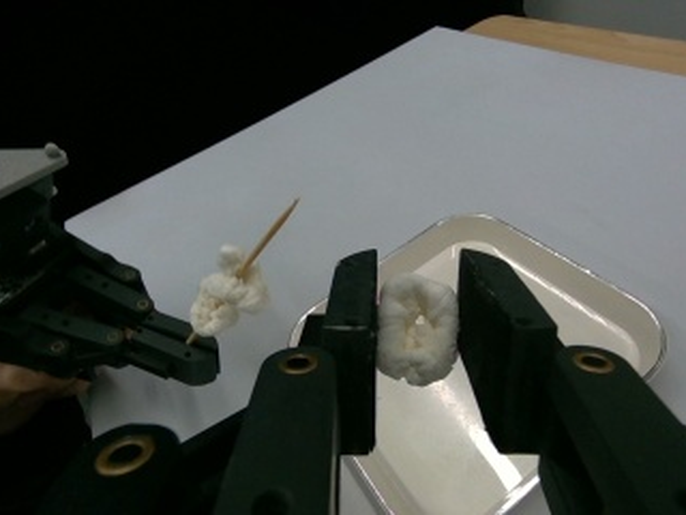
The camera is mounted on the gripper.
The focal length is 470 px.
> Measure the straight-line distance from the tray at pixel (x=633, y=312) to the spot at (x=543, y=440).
Estimated: 17.7 cm.
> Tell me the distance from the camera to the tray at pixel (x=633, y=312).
The camera is 21.1 cm from the tray at pixel (x=633, y=312).
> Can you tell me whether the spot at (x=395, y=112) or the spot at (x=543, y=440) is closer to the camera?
The spot at (x=543, y=440) sits closer.
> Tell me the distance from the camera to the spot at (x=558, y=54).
About 44.9 cm.
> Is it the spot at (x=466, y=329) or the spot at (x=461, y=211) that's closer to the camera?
The spot at (x=466, y=329), it seems.
